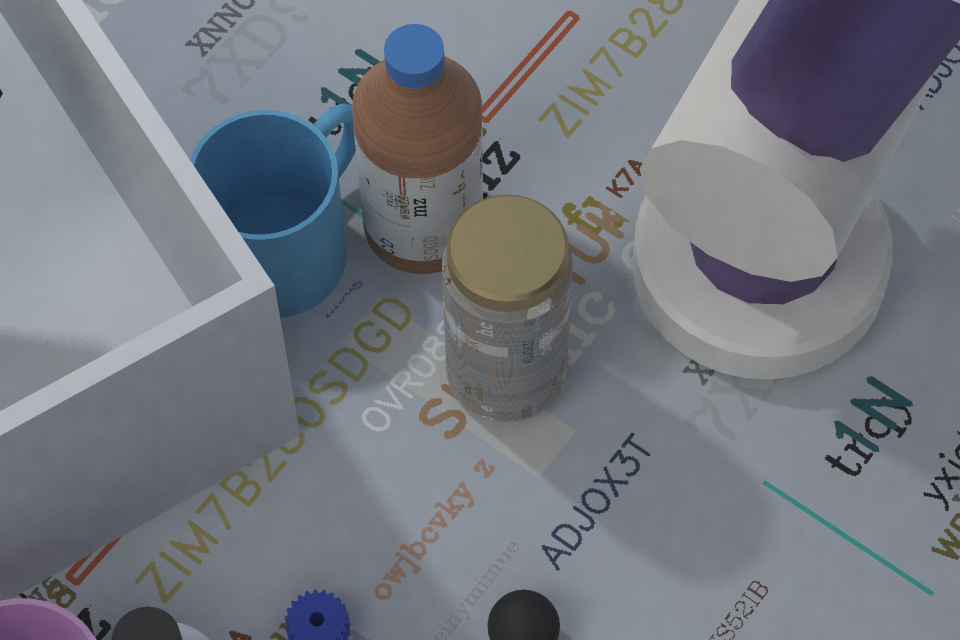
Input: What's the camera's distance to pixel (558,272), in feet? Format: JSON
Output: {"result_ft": 3.9}
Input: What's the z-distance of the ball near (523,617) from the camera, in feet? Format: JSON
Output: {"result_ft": 4.0}
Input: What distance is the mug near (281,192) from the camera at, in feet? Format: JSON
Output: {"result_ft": 4.5}
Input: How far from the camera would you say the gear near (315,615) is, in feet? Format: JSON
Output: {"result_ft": 4.0}
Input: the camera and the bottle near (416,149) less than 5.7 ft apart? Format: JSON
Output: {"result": true}
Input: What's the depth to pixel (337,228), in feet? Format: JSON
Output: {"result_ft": 4.3}
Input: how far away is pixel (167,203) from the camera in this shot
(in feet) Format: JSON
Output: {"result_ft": 4.0}
